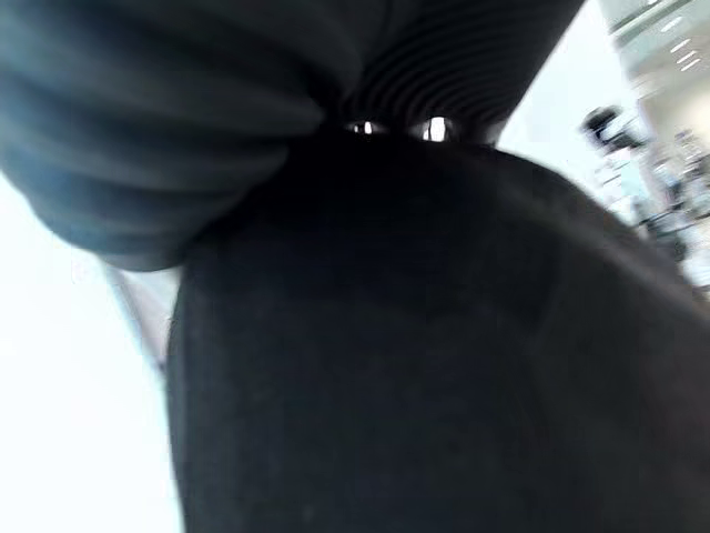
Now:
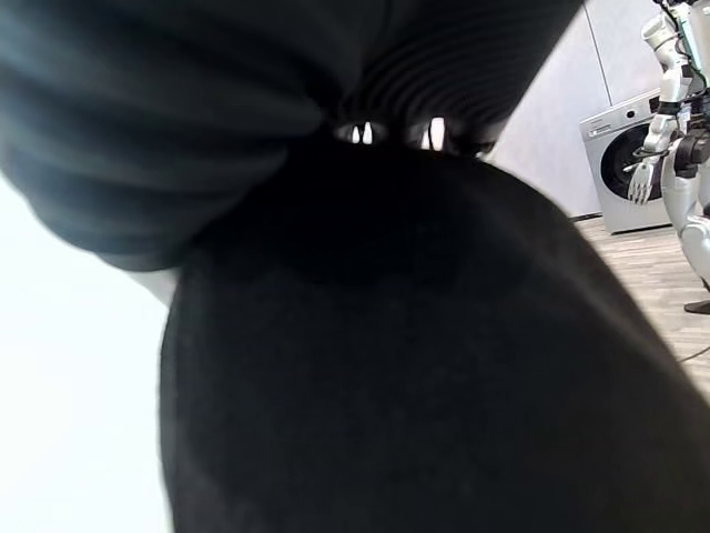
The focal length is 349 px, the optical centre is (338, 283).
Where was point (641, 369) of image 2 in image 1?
on the gripper
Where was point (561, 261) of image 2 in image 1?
on the gripper
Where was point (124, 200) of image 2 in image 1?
on the gripper
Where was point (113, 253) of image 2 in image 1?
on the gripper
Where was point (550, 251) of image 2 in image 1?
on the gripper
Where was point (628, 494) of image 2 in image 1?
on the gripper
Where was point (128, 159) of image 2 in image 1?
on the gripper
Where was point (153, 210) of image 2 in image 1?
on the gripper
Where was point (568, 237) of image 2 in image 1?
on the gripper
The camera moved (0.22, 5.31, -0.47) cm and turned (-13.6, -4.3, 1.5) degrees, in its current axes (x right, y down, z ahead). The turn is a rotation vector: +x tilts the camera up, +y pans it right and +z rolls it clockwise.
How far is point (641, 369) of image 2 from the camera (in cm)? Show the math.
In image 1: it moves with the camera, so can't triangulate
Depth by eye: about 7.0 cm
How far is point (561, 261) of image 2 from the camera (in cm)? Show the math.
In image 1: it moves with the camera, so can't triangulate
Depth by eye: about 8.2 cm
